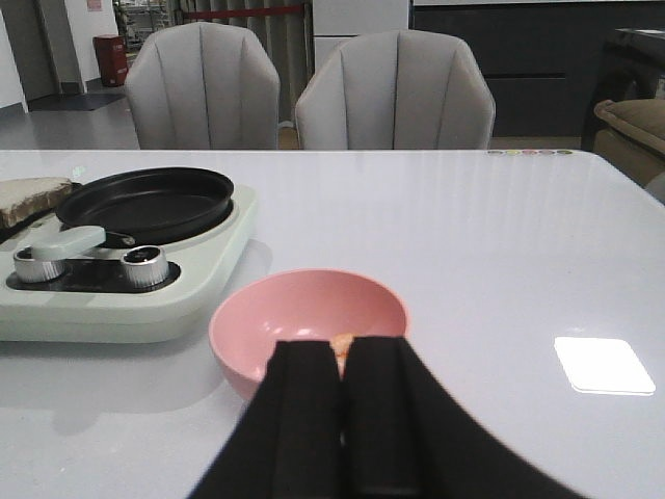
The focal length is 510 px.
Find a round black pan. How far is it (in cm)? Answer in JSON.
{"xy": [160, 205], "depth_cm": 53.7}
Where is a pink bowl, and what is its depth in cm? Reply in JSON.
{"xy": [310, 304], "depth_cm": 39.2}
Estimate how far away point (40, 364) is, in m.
0.40
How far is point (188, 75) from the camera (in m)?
1.72
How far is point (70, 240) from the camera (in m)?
0.37
